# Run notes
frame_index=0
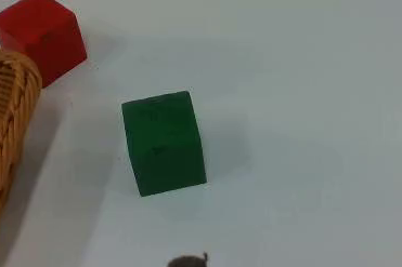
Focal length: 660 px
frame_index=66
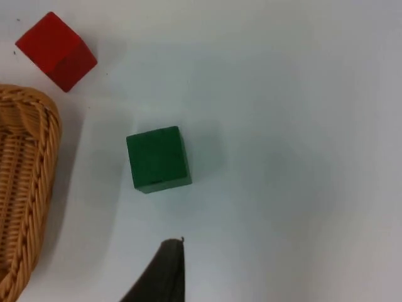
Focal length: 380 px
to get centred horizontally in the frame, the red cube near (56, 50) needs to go right.
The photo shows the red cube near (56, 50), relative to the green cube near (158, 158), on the left.
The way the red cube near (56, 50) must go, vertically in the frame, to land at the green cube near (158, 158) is down.
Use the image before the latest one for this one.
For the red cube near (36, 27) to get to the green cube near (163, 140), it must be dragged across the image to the right.
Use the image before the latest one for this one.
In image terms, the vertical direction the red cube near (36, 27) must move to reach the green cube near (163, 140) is down.
